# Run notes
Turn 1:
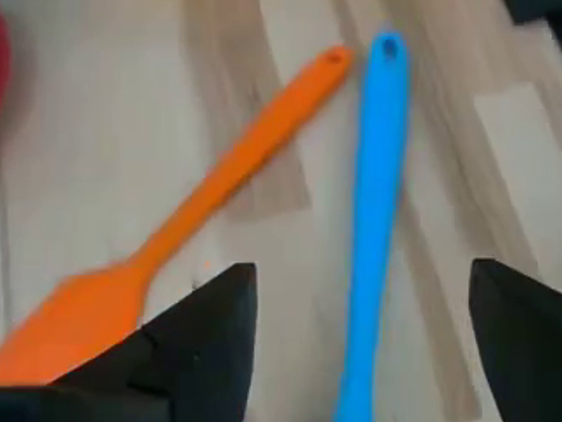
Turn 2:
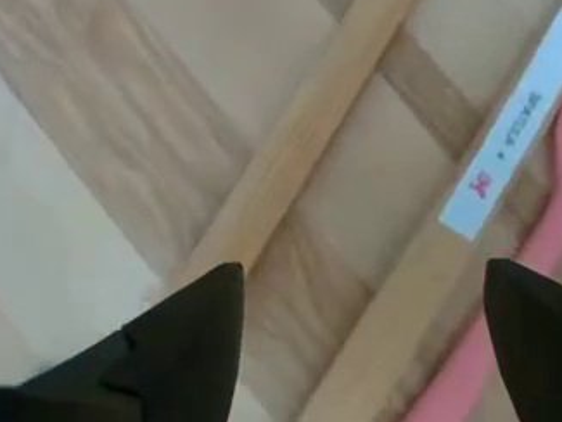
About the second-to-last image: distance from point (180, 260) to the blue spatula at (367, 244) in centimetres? 7.9
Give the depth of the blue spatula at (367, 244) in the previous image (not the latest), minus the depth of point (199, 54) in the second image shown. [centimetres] 5.4
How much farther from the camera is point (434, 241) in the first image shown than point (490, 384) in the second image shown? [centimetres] 7.6
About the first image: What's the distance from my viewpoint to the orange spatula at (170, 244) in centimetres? 23.8
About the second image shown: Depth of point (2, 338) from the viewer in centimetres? 17.5
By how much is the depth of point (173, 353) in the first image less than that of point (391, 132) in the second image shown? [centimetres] 9.5
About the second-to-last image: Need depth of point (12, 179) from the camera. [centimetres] 25.5
